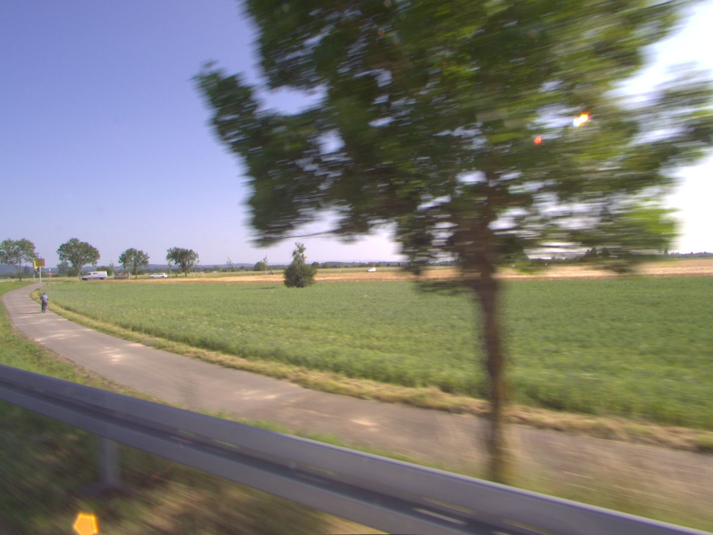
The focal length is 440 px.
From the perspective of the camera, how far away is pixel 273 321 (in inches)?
932

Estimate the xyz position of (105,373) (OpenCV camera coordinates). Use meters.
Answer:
(-7.89, 3.22, 13.93)

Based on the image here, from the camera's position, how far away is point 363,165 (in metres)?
4.77

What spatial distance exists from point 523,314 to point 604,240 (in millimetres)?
21093

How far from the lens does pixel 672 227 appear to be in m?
3.76

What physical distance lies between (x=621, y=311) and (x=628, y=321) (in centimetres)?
375

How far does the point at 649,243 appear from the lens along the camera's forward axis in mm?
3854

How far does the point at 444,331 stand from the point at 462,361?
4.95m

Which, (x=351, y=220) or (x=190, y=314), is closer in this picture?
(x=351, y=220)

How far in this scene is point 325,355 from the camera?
1431 cm

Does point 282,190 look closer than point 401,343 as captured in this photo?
Yes

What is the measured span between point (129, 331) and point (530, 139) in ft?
78.6

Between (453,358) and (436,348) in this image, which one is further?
(436,348)

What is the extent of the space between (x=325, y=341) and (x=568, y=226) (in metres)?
14.2

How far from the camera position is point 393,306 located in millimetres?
31476

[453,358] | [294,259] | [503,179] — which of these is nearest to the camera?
[503,179]

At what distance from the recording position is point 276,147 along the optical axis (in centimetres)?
374

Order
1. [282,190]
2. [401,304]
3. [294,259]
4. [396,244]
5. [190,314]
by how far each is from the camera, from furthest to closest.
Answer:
[294,259] > [401,304] > [190,314] > [396,244] > [282,190]

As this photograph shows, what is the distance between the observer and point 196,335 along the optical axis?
63.9ft

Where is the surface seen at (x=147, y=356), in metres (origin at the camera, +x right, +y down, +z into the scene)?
(-8.02, 3.30, 17.02)

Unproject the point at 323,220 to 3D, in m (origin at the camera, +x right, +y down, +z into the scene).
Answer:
(-0.28, -0.38, 3.73)

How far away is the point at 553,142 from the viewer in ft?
8.90

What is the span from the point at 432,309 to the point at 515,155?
25.2m
